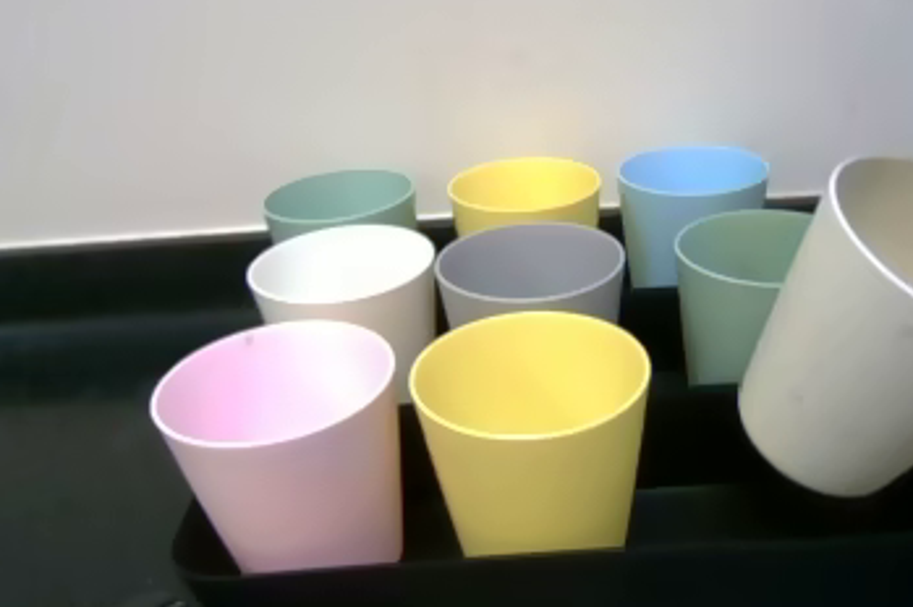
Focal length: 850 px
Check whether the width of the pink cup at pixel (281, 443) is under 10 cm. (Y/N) Y
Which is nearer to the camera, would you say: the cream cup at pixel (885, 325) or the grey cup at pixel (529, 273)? the cream cup
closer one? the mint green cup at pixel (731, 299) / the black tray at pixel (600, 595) the black tray
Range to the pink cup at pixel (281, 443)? 23.4 cm
